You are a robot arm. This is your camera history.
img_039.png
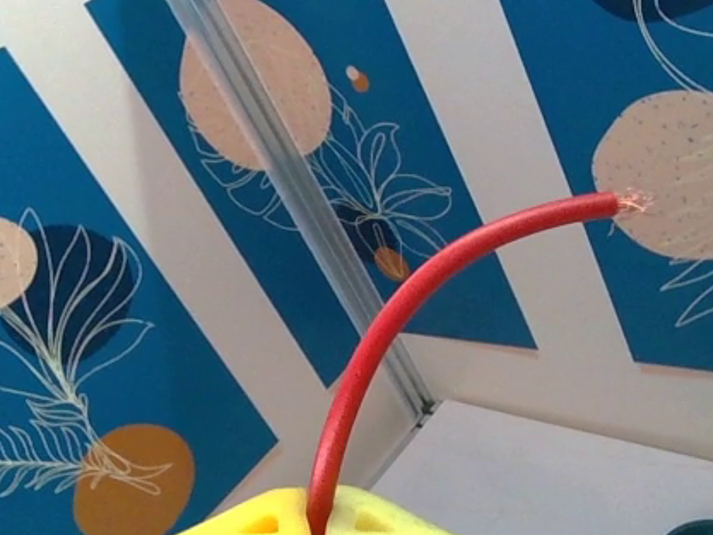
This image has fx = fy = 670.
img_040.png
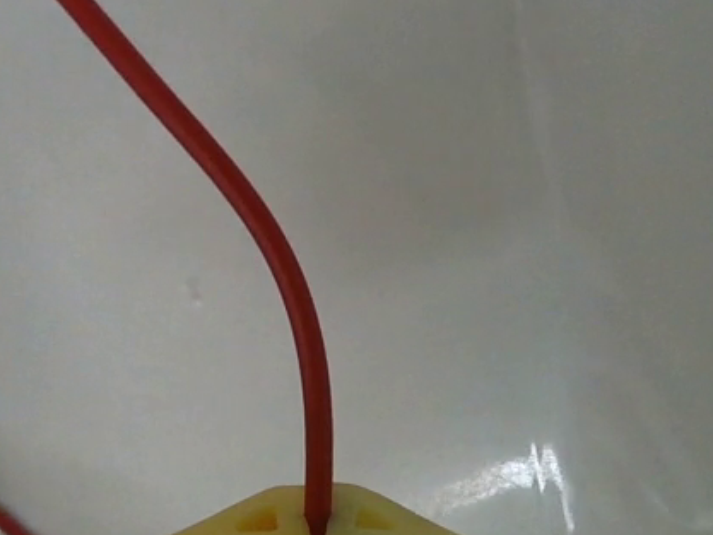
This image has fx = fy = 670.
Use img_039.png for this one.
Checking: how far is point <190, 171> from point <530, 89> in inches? Straight line: 17.1 in.
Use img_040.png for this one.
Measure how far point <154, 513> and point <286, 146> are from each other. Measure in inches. They're about 3.4 in apart.
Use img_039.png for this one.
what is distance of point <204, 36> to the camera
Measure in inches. 33.4 in.
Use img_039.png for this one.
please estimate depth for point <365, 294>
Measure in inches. About 40.3 in from the camera.
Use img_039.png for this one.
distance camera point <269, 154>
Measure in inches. 36.3 in or so.
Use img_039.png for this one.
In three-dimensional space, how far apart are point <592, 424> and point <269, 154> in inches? Estimated: 22.0 in.
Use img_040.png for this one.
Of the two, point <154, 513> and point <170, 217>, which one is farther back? The farther one is point <154, 513>.
